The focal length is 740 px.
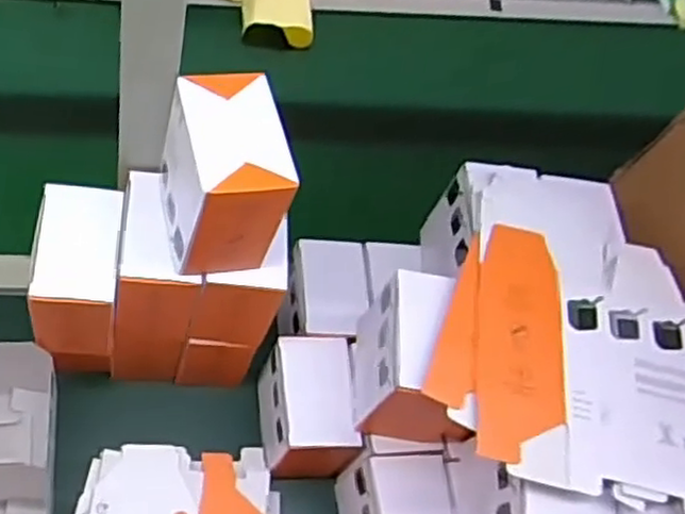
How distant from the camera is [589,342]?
0.583m

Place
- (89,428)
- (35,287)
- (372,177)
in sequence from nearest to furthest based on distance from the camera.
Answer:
(35,287) < (89,428) < (372,177)

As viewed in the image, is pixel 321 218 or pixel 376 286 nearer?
pixel 376 286

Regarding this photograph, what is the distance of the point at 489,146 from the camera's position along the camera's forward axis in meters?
0.939

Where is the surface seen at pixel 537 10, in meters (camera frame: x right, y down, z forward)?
(0.257, -0.340, 1.090)

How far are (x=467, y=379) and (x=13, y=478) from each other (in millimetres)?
386

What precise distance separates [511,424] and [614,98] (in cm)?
46.8

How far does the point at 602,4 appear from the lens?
114.8cm

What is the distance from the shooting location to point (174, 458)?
2.186ft

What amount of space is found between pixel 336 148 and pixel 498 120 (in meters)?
0.212

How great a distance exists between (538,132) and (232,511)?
53.9 centimetres

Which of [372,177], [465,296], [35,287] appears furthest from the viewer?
[372,177]

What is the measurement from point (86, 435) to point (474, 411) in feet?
1.204

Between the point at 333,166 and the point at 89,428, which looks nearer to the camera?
the point at 89,428

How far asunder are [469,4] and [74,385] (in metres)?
0.758

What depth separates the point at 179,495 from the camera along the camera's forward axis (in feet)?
2.111

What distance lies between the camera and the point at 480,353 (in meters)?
0.560

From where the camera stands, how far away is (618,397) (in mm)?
566

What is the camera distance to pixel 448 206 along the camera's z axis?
26.79 inches

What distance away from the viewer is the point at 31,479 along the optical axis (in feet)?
2.018

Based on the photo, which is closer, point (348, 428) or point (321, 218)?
point (348, 428)

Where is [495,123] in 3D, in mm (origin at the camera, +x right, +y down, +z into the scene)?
(173, -159, 942)

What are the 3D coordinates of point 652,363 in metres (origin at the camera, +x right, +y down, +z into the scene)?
(0.208, 0.073, 0.586)
